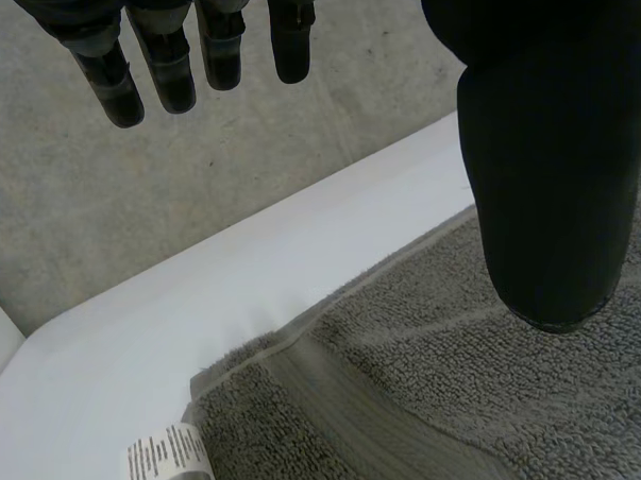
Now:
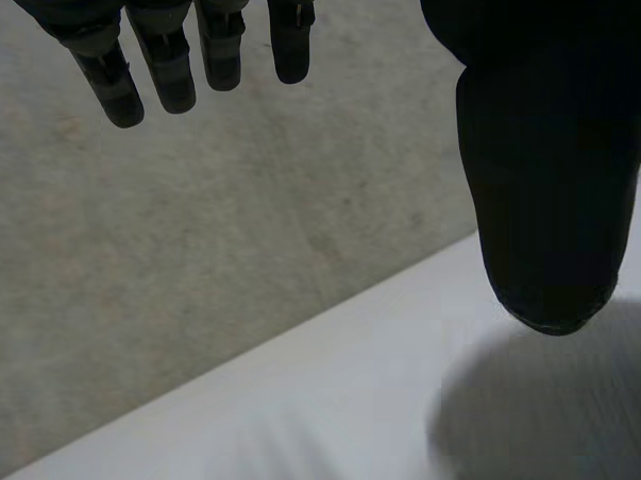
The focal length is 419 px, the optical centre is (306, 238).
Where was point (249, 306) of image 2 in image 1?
[272, 160]
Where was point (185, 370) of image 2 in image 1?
[214, 221]
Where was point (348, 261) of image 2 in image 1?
[370, 117]
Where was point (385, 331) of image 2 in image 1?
[410, 174]
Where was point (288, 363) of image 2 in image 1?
[315, 208]
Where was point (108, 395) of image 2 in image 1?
[144, 244]
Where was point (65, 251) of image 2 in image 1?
[86, 99]
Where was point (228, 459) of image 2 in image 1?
[267, 277]
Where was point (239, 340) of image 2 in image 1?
[264, 194]
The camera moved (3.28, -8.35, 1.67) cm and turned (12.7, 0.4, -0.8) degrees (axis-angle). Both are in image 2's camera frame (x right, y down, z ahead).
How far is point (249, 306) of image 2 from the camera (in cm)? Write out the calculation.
In image 1: (272, 160)
Lens distortion: small
With the camera's turn undone = (272, 160) rotated by (-12.7, -0.4, 0.8) degrees = (270, 253)
Disparity in y = 253 - 306 = -53 px
Pixels from centre = 253 - 238 = 15 px
Depth = (focal length * move down - pixels from centre * move ahead) / disparity = (419 * (-8.35) - 15 * 1.67) / (-53) = (-3498.65 - 25.05) / (-53) = -3523.7 / (-53) = 66.5 cm
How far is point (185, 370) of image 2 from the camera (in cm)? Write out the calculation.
In image 1: (214, 221)
Lens distortion: small
With the camera's turn undone = (214, 221) rotated by (-12.7, -0.4, 0.8) degrees = (209, 313)
Disparity in y = 313 - 370 = -57 px
Pixels from centre = 313 - 238 = 75 px
Depth = (focal length * move down - pixels from centre * move ahead) / disparity = (419 * (-8.35) - 75 * 1.67) / (-57) = (-3498.65 - 125.25) / (-57) = -3623.9 / (-57) = 63.6 cm
